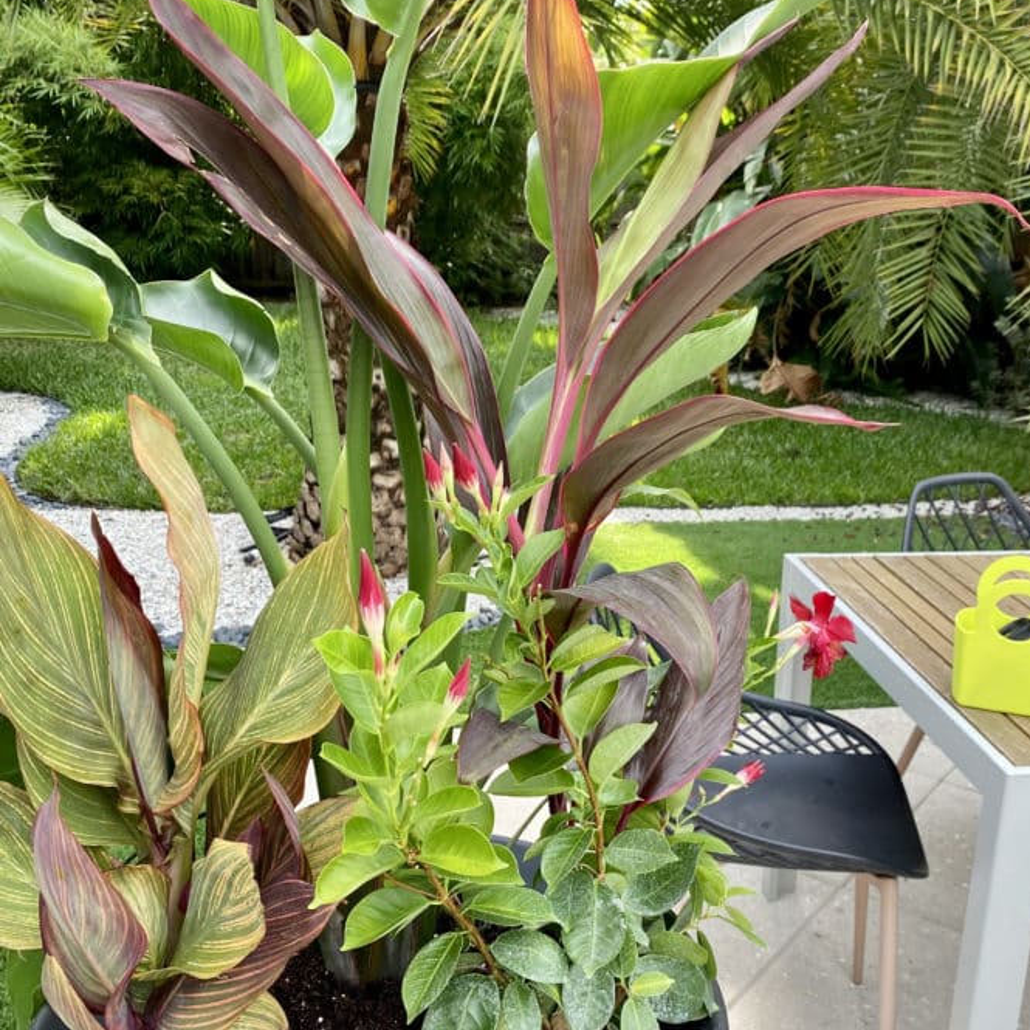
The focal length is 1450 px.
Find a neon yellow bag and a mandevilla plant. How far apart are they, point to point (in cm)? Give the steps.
Neon yellow bag: pixel (1012, 659), depth ≈ 190.4 cm
Mandevilla plant: pixel (558, 750), depth ≈ 119.7 cm
Offset across the image ≈ 58.0 cm
Depth offset = 190.4 − 119.7 = 70.7 cm
Distance = √(offset across the image² + depth offset²) = √(58.0² + 70.7²) = 91.4 cm
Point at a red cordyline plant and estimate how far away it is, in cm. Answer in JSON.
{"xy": [587, 274], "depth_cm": 109.4}
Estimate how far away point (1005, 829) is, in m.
1.753
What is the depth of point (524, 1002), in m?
1.156
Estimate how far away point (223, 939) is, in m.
1.087
